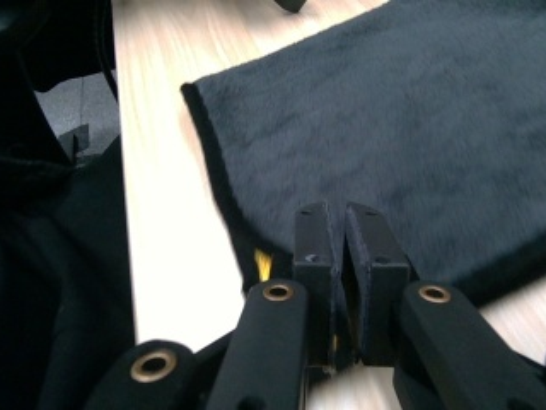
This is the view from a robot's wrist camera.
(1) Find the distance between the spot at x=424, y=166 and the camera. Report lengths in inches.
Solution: Maybe 6.7 inches.
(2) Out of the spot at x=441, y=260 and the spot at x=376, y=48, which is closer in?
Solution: I'd say the spot at x=441, y=260.
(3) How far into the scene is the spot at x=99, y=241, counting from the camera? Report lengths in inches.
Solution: Close to 11.8 inches.
